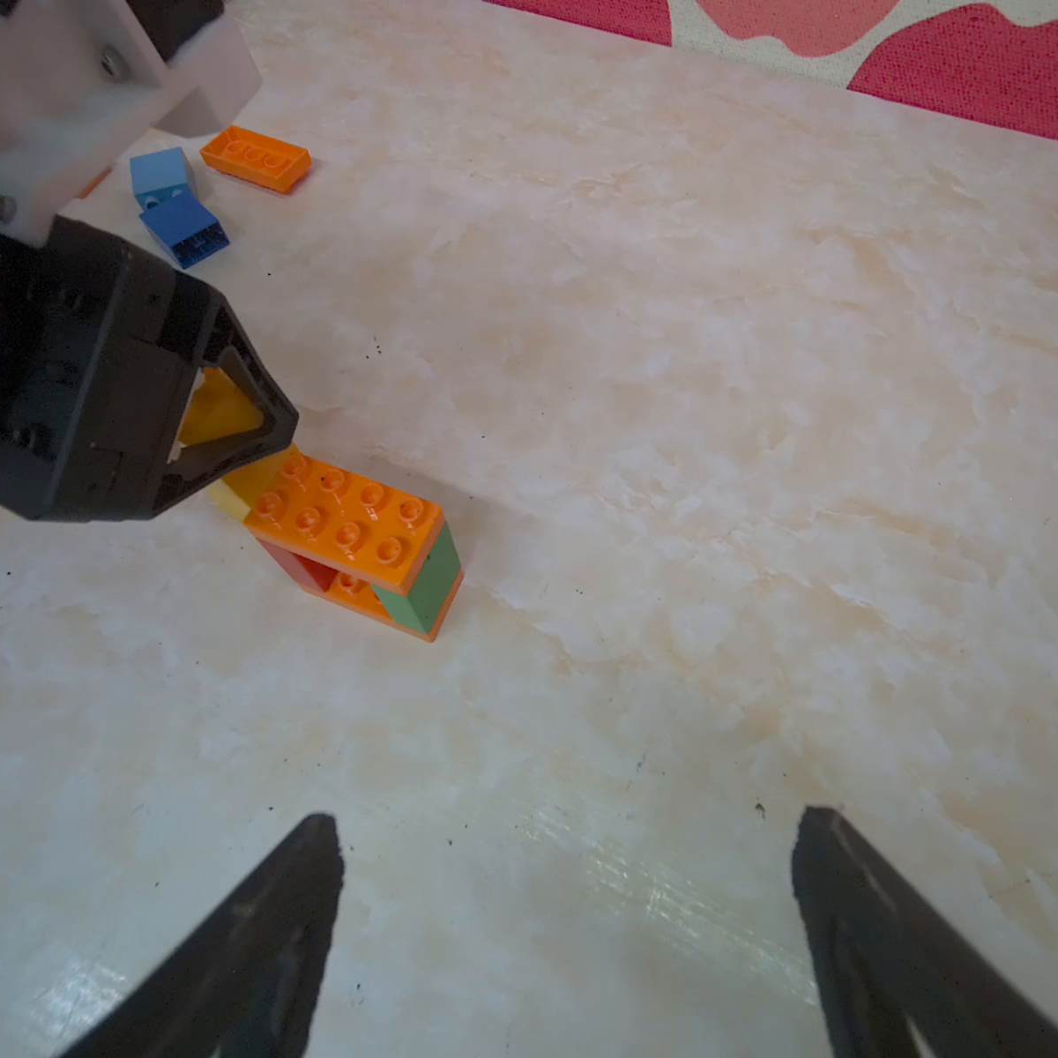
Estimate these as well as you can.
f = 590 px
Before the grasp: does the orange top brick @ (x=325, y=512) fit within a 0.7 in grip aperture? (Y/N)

N

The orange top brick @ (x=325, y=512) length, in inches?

2.5 in

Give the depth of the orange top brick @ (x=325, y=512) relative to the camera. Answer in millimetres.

212 mm

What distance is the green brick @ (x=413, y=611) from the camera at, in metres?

0.222 m

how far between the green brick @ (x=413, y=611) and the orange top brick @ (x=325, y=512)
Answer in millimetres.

46 mm

